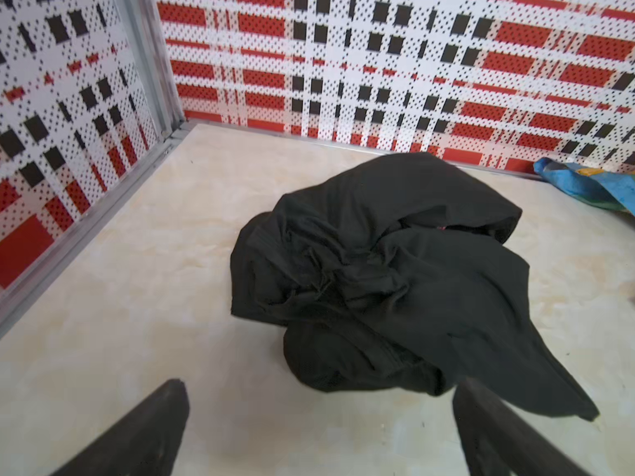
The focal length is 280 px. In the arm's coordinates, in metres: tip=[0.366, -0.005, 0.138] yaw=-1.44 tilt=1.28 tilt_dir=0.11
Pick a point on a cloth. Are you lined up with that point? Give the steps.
Cloth: at (381, 266)
Where the gripper would land if lowered straight down: (303, 470)
Error right in the image ≈ 0.054 m
Error up in the image ≈ 0.104 m
Image right, in the arm's axes = (cos(yaw), sin(yaw)) = (cos(-1.44), sin(-1.44)) = (0.130, -0.991)
Image up, in the arm's axes = (-sin(yaw), cos(yaw)) = (0.991, 0.130)
Move = error right · image right + error up · image up = 0.054 · (0.130, -0.991) + 0.104 · (0.991, 0.130) = (0.110, -0.040) m
New position = tip + move = (0.366, -0.005) + (0.110, -0.040) = (0.476, -0.045) m
Distance to move = √(0.110² + (-0.040)²) = 0.117 m
Lined up (within 0.02 m)? 0.117 ≥ 0.02, so no
